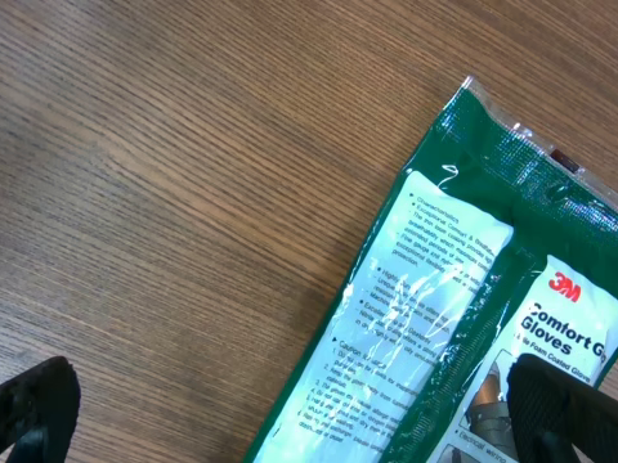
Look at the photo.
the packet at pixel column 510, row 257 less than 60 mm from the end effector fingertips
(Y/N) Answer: N
